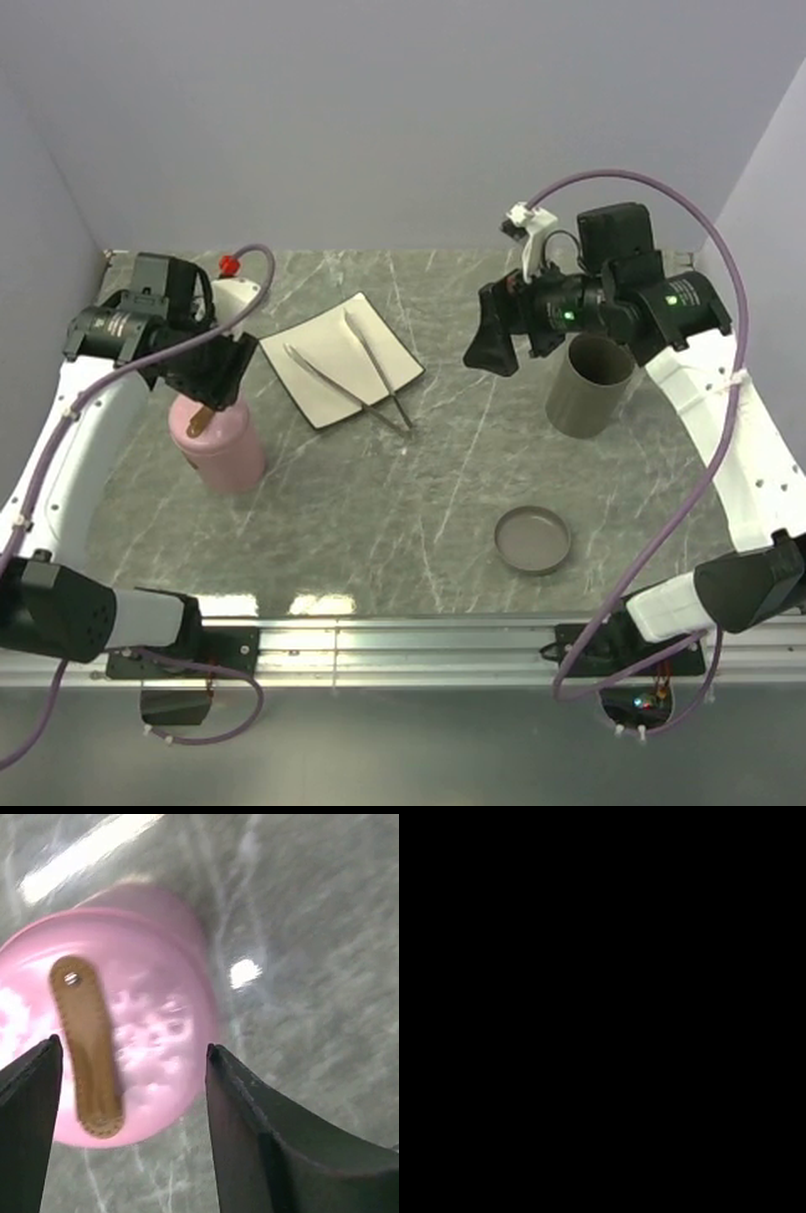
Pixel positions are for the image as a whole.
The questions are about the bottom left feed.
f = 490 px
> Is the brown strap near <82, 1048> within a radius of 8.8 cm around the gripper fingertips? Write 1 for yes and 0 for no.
1
